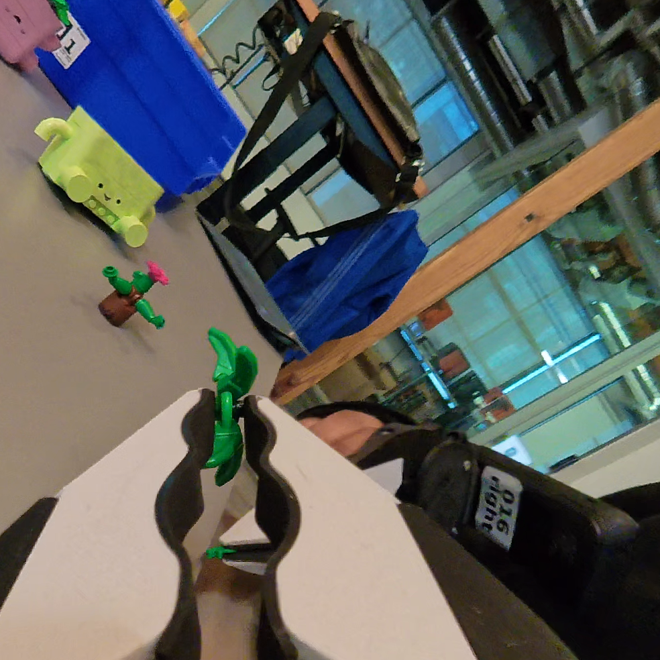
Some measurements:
Q: So how far away from us is the spot at x=644, y=125 in this picture (m)? Return JSON.
A: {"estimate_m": 2.89}
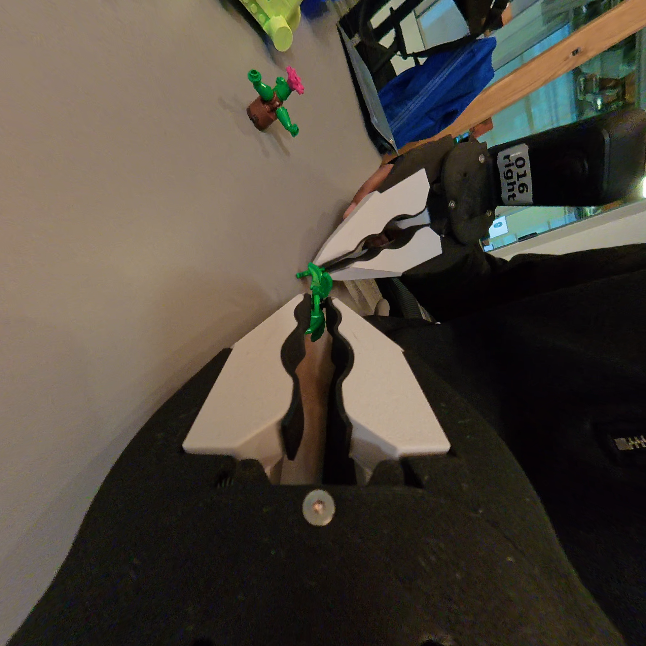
Q: So how far away from us is the spot at x=513, y=294 in this picture (m)? Return JSON.
A: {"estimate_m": 0.34}
